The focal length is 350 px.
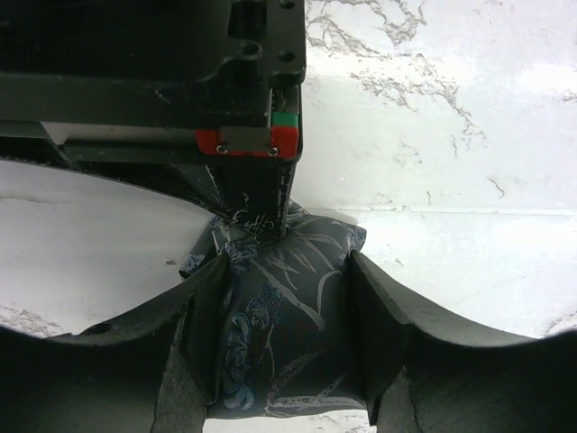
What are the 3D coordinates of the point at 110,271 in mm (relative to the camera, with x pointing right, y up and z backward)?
(-85, -25, -162)

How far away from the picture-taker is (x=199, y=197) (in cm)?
12.9

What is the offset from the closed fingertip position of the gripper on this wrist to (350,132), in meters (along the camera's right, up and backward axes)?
(0.027, 0.057, -0.011)

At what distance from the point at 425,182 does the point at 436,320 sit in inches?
4.06

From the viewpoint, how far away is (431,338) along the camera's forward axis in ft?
0.218

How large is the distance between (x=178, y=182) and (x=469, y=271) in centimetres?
15.1

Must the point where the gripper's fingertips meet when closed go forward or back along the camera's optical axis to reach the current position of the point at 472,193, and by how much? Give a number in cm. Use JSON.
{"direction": "forward", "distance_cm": 2.5}

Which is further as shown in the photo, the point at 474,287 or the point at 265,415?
the point at 474,287

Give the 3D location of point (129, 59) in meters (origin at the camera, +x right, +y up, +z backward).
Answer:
(-0.026, 0.026, -0.056)

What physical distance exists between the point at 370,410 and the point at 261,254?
65mm

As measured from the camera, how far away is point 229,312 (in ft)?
0.403

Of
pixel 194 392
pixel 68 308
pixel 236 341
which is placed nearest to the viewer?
pixel 194 392

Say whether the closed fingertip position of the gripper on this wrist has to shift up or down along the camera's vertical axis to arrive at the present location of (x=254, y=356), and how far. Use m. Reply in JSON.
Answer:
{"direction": "down", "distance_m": 0.027}

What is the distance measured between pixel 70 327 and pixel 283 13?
0.168 m

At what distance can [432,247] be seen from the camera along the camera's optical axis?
0.587ft

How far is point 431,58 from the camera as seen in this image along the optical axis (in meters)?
0.156

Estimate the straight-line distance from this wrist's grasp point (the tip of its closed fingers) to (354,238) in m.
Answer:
0.031

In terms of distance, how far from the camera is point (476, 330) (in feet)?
0.239

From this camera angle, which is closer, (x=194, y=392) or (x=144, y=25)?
(x=144, y=25)

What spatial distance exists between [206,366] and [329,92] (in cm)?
11.9

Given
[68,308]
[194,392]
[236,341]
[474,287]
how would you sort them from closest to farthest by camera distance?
[194,392] < [236,341] < [68,308] < [474,287]

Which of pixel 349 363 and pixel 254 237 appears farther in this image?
pixel 254 237

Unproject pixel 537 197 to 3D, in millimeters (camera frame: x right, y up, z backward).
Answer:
(125, 11, -179)

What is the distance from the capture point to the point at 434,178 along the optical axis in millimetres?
170

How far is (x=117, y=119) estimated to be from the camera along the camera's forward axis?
61 mm

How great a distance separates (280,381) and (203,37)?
10.2cm

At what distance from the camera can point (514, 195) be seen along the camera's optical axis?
177 millimetres
